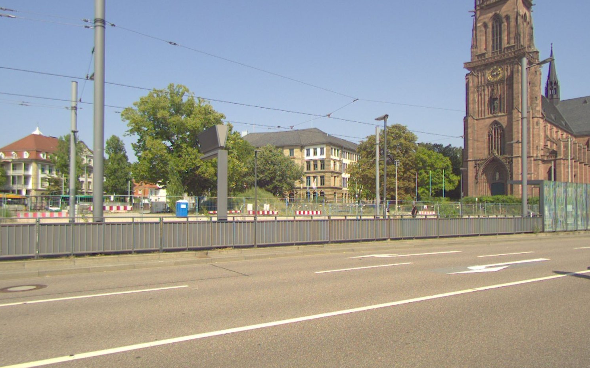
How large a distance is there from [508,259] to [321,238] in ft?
19.0

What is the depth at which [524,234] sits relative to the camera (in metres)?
19.5

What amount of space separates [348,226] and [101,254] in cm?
809

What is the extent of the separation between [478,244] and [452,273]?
7813 millimetres

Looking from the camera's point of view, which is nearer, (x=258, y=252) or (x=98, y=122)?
(x=98, y=122)

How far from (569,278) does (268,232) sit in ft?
24.7

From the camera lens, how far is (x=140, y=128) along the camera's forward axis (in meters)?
59.8

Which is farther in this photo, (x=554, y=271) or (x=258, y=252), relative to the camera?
(x=258, y=252)

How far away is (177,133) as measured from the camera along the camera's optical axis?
66025mm

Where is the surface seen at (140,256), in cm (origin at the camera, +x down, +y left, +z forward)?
(181, 401, 991)

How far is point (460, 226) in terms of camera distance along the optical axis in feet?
57.5

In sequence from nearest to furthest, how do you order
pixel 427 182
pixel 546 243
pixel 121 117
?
1. pixel 546 243
2. pixel 121 117
3. pixel 427 182

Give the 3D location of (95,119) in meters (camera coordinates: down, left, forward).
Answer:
(-1.57, 5.01, 9.65)

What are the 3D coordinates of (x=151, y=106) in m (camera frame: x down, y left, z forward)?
(-11.96, 22.96, 61.76)

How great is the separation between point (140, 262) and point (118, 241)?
0.90m

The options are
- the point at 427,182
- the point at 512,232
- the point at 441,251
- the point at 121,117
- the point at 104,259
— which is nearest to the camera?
the point at 104,259

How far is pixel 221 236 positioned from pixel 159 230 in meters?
1.78

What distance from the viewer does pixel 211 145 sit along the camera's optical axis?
474 inches

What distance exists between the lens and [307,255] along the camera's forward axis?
1117cm

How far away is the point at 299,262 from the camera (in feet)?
31.8

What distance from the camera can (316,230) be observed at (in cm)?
1317

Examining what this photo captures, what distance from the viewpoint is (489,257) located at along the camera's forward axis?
35.4ft

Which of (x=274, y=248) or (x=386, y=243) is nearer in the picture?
(x=274, y=248)
